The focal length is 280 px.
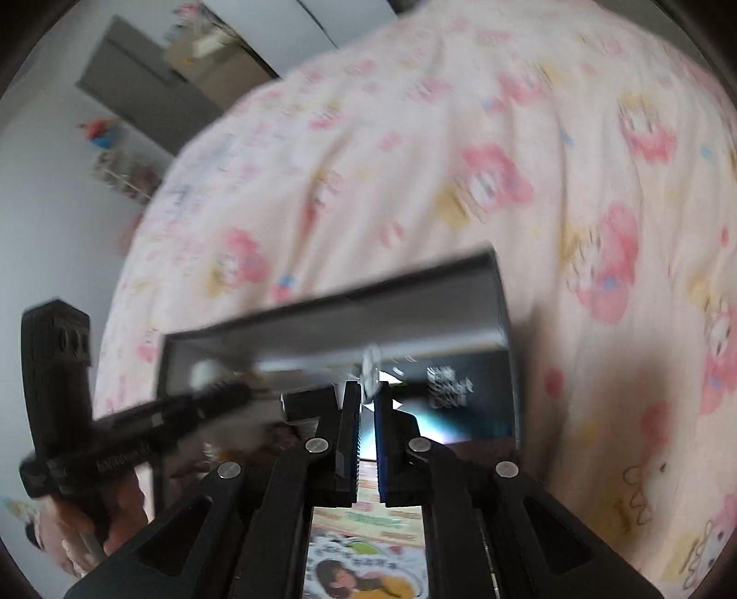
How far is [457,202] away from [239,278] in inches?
9.81

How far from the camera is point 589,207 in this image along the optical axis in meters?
0.160

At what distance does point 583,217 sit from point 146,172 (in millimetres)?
2733

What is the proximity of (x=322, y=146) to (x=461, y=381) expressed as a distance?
1.133ft

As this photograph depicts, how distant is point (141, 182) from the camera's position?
63.65 inches

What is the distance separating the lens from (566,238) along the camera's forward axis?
0.170 meters

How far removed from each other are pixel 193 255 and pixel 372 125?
0.396 metres

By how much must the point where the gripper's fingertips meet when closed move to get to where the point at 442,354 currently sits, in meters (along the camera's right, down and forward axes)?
(0.046, -0.012, 0.041)

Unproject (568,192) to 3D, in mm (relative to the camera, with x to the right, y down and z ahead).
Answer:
(164, -99, 174)

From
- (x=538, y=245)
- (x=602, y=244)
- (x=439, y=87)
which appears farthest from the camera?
(x=439, y=87)

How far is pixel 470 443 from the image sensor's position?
0.466 feet

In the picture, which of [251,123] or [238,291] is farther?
[251,123]

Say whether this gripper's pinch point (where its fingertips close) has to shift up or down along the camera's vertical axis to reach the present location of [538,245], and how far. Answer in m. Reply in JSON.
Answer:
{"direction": "up", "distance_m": 0.088}

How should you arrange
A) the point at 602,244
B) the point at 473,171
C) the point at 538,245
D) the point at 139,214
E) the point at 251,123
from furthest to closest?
1. the point at 139,214
2. the point at 251,123
3. the point at 473,171
4. the point at 538,245
5. the point at 602,244

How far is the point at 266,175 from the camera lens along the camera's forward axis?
34.0 centimetres

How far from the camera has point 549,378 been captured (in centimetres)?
15.1

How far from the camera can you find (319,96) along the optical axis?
44.5cm

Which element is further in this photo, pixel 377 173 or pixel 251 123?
pixel 251 123

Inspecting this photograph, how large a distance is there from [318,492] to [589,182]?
0.875 feet

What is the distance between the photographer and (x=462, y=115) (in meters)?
0.231

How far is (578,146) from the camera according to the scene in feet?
0.550

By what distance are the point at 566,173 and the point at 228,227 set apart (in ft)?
1.259

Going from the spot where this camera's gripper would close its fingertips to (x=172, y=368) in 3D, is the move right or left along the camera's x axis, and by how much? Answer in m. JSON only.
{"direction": "left", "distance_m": 0.194}

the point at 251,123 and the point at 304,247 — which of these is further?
the point at 251,123

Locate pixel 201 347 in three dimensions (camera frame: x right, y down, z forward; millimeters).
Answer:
(-156, 32, 236)

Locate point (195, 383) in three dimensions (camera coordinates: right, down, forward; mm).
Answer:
(-156, 63, 221)

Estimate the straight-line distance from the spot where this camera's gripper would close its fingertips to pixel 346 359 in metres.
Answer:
0.080
